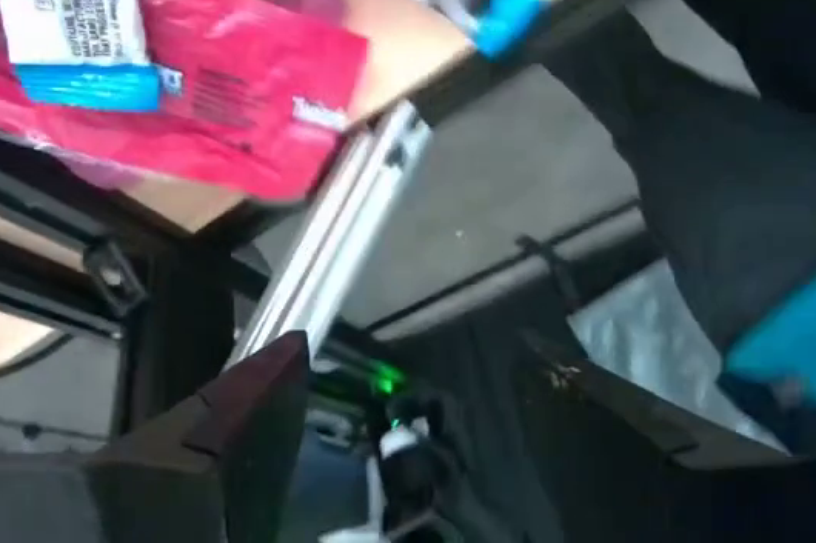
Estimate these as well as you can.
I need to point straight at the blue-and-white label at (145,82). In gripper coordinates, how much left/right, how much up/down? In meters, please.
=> 0.071 m to the left, then 0.057 m up.
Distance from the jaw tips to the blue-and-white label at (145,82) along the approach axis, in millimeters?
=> 46 mm.
